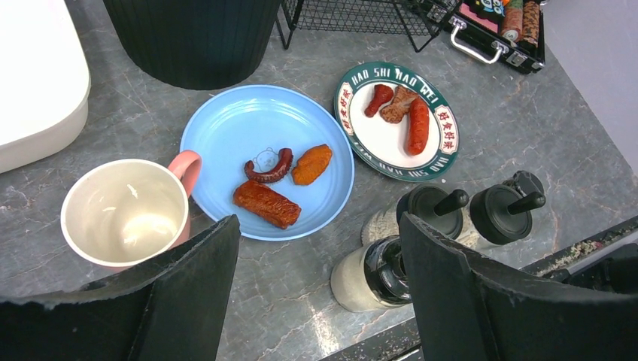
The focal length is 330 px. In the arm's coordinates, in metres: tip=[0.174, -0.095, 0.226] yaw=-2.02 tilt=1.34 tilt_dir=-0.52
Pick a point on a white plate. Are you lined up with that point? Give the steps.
White plate: at (380, 144)
Spot straight below the gripper: (260, 287)
Error right in the image ≈ 0.149 m
Error up in the image ≈ 0.198 m
Image right, in the arm's axes = (cos(yaw), sin(yaw)) = (cos(-2.02), sin(-2.02)) = (-0.434, -0.901)
Image up, in the arm's axes = (-sin(yaw), cos(yaw)) = (0.901, -0.434)
Move = error right * image right + error up * image up = 0.149 * (-0.434, -0.901) + 0.198 * (0.901, -0.434) = (0.114, -0.220) m
Goal = tip + move = (0.174, -0.095) + (0.114, -0.220) = (0.288, -0.315) m
Distance to move = sqrt(0.114^2 + (-0.220)^2) = 0.248 m
Lined up (within 0.02 m)? 0.248 >= 0.02, so no
